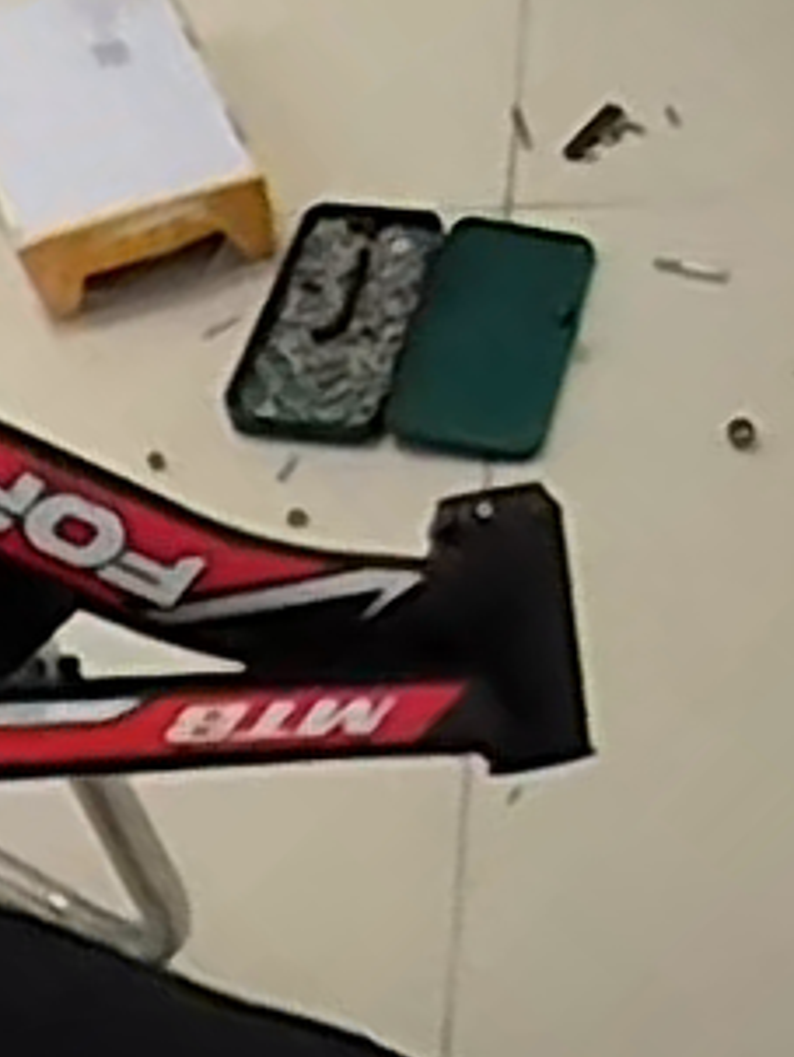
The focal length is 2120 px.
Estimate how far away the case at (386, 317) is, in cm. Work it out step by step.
Endpoints: (248, 336), (580, 336)
Physical size ≈ 25.7 cm
Size in pixels = 580 - 248 = 332 px
Distance = focal length * physical size / size in pixels = 2120 * 25.7 / 332 = 164.1 cm
